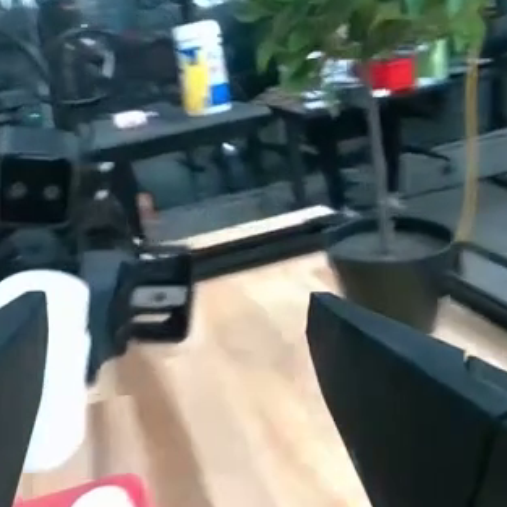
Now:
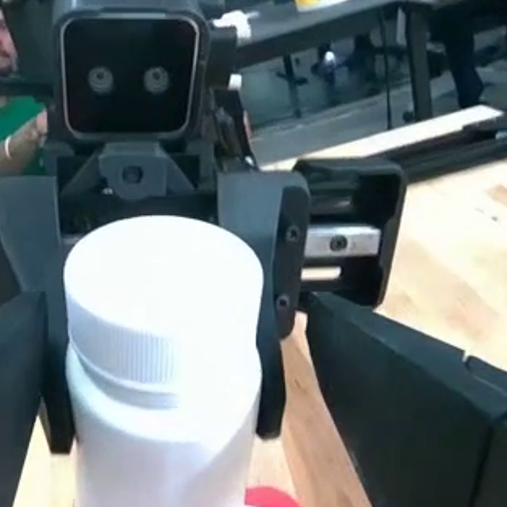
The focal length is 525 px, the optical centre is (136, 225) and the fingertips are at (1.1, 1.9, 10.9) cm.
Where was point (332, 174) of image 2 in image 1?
[159, 254]
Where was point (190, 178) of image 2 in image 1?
[70, 253]
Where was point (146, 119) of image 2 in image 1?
[44, 215]
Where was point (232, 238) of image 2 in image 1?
[83, 290]
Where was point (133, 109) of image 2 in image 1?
[36, 209]
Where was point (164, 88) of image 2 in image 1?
[56, 197]
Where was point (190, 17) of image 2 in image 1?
[71, 160]
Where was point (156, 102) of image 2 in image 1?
[50, 206]
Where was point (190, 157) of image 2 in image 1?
[70, 240]
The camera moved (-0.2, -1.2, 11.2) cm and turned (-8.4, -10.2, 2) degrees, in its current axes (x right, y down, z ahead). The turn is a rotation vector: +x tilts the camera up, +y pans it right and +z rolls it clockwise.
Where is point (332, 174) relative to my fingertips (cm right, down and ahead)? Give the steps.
Same point in image 1: (159, 254)
Lens distortion: small
Corrected for the turn = (159, 254) rotated by (8.4, 10.2, -2) degrees = (254, 174)
Disparity in x = 254 - 332 = -78 px
Pixels from centre = 254 - 136 = 118 px
Depth = (focal length * move right - pixels from centre * move ahead) / disparity = (525 * (-0.2) - 118 * 11.2) / (-78) = (-105 - 1321.6) / (-78) = -1426.6 / (-78) = 18.3 cm
Right of the camera = (x - centre x) * depth / focal length = (332 - 136) * 18.3 / 525 = 6.8 cm
Down from the camera = (y - centre y) * depth / focal length = (174 - 225) * 18.3 / 525 = -1.8 cm
Offset = (right, down, depth) - fingertips = (6.8, -1.8, 18.3) - (1.1, 1.9, 10.9) = (5.7, -3.7, 7.4) cm
Would closing now pinch that exact spot? no
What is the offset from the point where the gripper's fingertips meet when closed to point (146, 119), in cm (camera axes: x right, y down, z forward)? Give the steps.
Same point in image 1: (44, 215)
Lens distortion: small, but the point shifts too little to triangulate reliably
Depth by eye ~ 18.3 cm
Right of the camera = (x - centre x) * depth / focal length = (146 - 136) * 18.3 / 525 = 0.3 cm
Down from the camera = (y - centre y) * depth / focal length = (119 - 225) * 18.3 / 525 = -3.7 cm
Offset = (right, down, depth) - fingertips = (0.3, -3.7, 18.3) - (1.1, 1.9, 10.9) = (-0.8, -5.6, 7.4) cm
Would closing now pinch that exact spot? no
